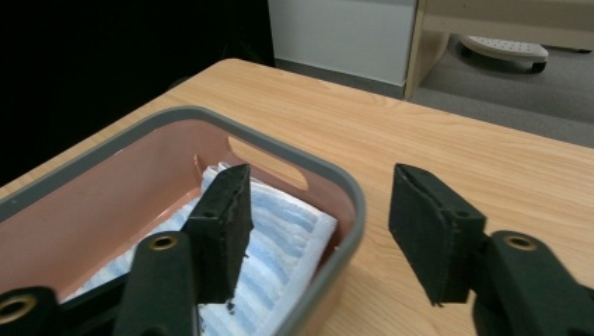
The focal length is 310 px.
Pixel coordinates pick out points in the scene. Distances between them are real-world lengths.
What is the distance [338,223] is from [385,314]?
7.0 cm

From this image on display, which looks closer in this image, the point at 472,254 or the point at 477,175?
the point at 472,254

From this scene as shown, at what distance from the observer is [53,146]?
1163 millimetres

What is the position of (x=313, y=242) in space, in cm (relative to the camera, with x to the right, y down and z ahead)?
(1.0, 4.7, 19.0)

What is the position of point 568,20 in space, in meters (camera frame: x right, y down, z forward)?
(0.843, -0.458, 0.941)

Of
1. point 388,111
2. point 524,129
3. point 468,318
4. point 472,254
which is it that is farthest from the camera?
point 524,129

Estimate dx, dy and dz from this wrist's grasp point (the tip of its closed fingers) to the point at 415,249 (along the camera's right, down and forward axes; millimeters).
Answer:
(25, 17, -26)

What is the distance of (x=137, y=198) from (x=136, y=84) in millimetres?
1255

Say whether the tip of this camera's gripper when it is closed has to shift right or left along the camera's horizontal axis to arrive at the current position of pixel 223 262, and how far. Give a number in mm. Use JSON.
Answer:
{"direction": "left", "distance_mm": 26}

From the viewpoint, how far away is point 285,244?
0.20 meters

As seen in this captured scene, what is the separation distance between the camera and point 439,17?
1.13 metres

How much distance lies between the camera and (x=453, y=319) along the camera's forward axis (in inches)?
7.66

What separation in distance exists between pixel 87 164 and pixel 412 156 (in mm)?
281

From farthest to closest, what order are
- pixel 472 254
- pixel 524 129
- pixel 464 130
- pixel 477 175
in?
pixel 524 129 → pixel 464 130 → pixel 477 175 → pixel 472 254

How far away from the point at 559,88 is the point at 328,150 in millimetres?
1525

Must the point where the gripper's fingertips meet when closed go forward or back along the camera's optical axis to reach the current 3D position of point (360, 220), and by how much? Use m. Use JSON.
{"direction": "forward", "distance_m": 0.039}

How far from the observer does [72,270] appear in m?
0.23

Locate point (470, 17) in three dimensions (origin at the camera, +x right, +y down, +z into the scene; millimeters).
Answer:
(618, -535, 1075)

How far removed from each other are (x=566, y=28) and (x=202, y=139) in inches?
48.47

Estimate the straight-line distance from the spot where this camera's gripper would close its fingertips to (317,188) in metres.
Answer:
0.09

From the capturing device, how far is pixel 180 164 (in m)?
0.28

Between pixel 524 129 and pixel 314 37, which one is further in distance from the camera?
pixel 314 37

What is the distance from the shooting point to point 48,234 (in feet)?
0.70

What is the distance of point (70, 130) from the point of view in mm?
1187

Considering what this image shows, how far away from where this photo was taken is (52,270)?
22.5 cm

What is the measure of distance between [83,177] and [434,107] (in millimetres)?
1365

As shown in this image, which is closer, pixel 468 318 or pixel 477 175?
pixel 468 318
